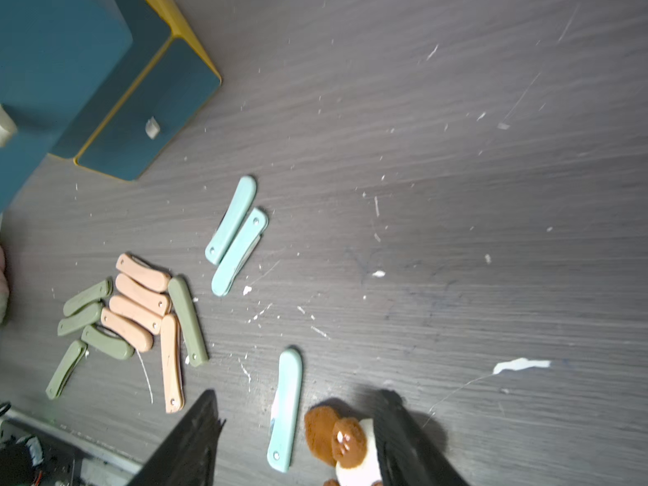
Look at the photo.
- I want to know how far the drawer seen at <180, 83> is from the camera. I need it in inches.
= 12
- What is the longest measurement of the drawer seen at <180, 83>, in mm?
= 178
